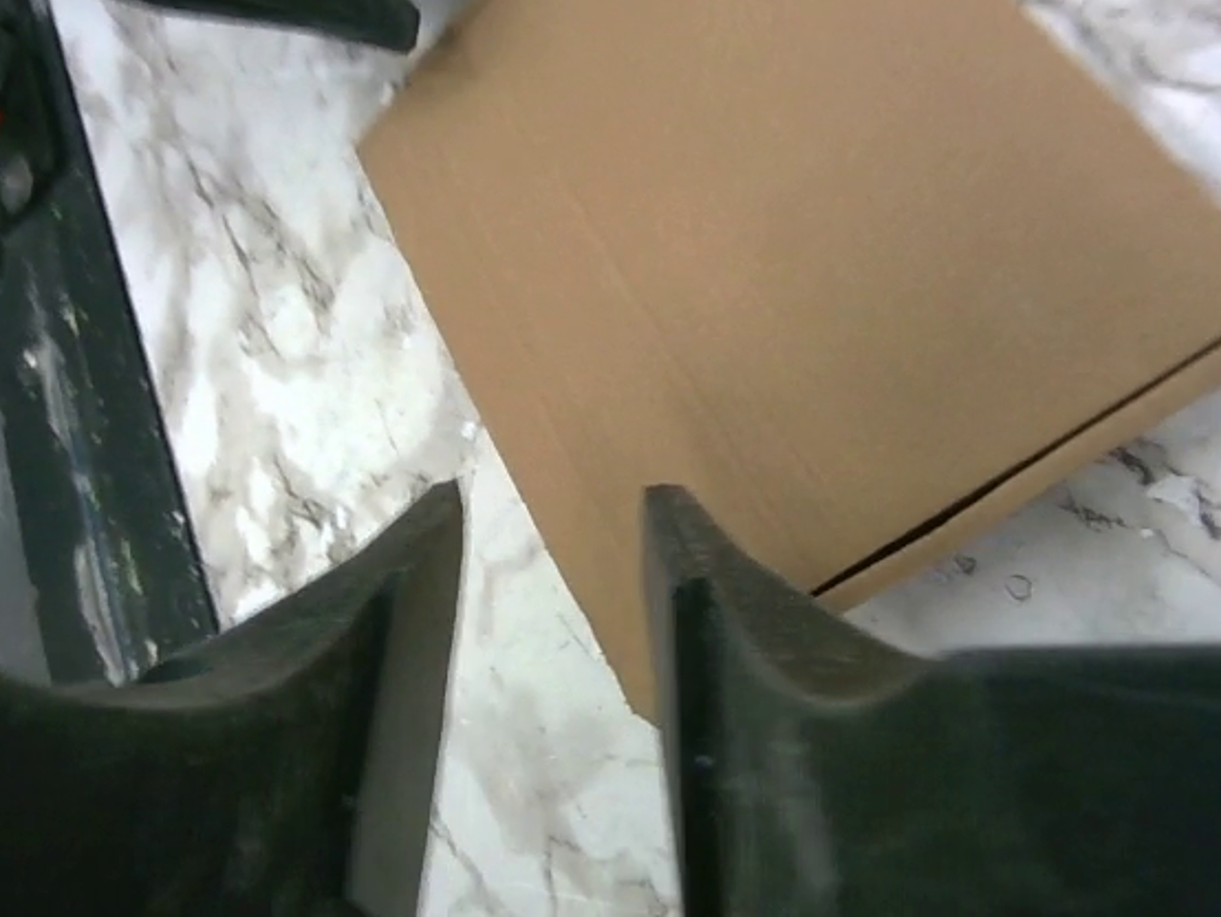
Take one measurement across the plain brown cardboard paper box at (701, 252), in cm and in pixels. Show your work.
Physical span: about 15.9 cm
Endpoints: (473, 395), (1045, 38)
Span in the image = sqrt((1045 - 473)^2 + (395 - 38)^2) = 674 px
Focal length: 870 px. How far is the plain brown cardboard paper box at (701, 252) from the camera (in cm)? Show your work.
Depth = focal length * physical span / span in the image = 870 * 15.9 / 674 = 20.5 cm
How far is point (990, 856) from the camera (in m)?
0.033
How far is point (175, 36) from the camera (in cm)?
40.9
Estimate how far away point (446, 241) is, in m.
0.254
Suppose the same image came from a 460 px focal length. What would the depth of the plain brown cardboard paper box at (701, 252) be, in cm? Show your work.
Depth = focal length * physical span / span in the image = 460 * 15.9 / 674 = 10.9 cm
